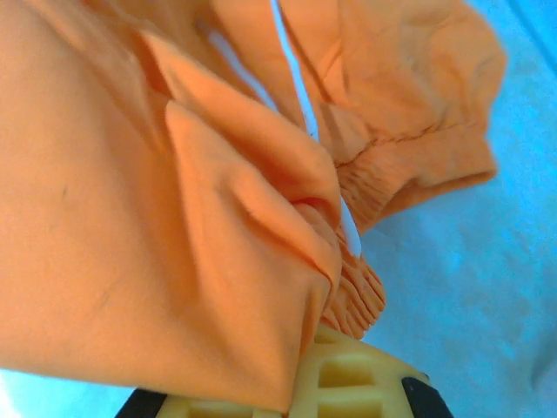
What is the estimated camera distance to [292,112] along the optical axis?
23.4cm

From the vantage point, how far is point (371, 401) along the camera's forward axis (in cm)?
5.8

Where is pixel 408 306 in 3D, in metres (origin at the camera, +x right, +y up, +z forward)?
(0.098, -0.070, 0.257)

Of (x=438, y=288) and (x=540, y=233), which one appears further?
(x=540, y=233)

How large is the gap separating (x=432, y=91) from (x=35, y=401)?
0.33m

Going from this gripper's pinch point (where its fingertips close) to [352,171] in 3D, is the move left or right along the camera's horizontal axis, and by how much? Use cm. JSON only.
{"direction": "right", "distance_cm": 5.1}

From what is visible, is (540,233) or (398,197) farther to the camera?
(540,233)

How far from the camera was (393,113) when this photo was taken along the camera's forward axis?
246 mm

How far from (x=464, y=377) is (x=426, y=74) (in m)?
0.23

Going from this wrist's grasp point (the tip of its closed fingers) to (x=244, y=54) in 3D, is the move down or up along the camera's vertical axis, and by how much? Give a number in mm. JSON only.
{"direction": "up", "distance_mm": 145}

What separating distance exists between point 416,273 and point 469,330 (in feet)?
0.20

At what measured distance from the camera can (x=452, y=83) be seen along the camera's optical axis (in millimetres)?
261

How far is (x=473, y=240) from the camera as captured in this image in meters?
0.28

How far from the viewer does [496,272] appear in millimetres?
280

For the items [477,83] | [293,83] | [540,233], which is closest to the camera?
[293,83]

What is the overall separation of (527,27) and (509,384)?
1.126ft

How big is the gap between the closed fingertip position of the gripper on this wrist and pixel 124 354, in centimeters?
4.8

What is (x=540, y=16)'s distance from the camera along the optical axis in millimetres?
356

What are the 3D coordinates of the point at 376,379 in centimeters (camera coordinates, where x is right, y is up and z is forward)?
(1.8, -3.1, 6.4)

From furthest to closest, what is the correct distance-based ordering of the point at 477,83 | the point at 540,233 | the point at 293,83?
the point at 540,233
the point at 477,83
the point at 293,83

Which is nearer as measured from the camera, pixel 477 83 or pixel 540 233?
pixel 477 83

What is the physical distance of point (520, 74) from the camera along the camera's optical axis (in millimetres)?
330

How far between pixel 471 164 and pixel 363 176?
10.1 cm

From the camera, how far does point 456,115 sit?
264 millimetres

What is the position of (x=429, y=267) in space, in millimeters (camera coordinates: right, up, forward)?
(118, -43, 267)

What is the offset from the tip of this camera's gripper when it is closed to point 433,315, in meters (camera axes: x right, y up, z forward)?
(0.118, -0.043, 0.167)

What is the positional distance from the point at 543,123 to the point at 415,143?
0.566 ft
